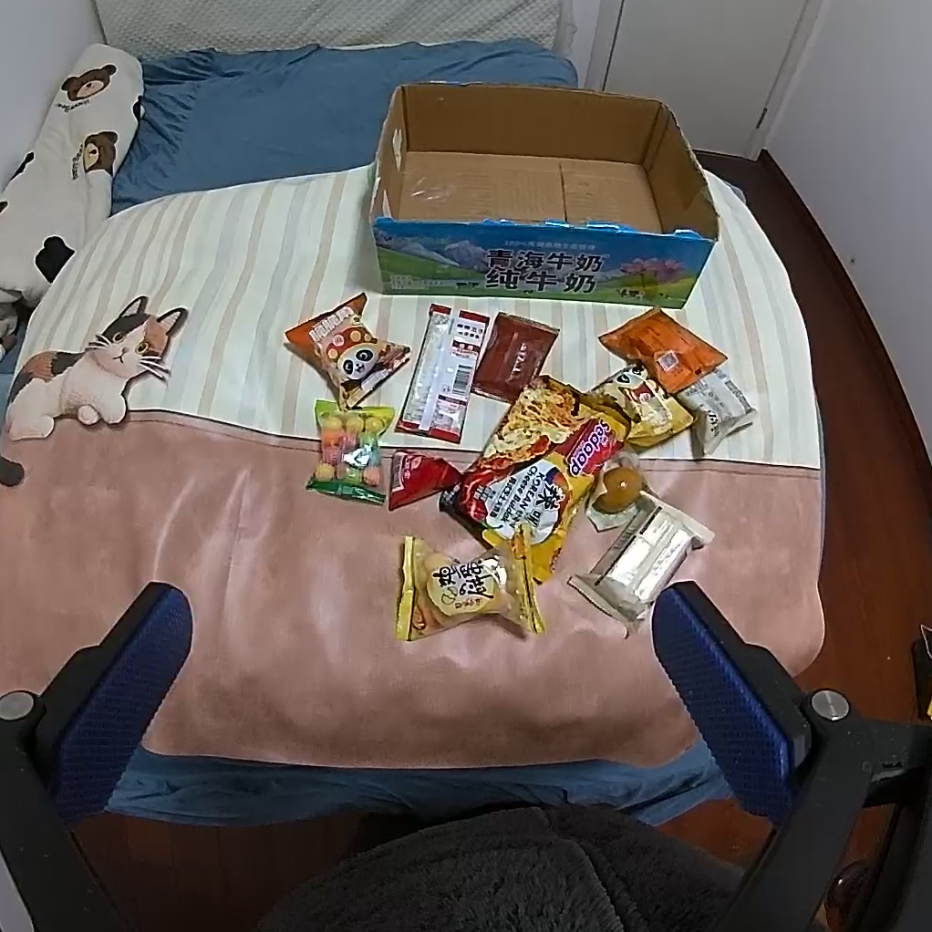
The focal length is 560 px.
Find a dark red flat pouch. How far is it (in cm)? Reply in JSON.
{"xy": [514, 357], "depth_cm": 54.2}
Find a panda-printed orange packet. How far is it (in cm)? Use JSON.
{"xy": [347, 350], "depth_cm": 52.2}
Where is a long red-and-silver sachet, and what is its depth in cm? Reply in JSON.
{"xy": [443, 373], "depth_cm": 54.2}
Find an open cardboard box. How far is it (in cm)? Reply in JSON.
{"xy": [542, 264], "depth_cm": 51.7}
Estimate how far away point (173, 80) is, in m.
1.39
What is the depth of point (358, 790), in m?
0.61
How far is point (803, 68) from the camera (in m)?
1.54
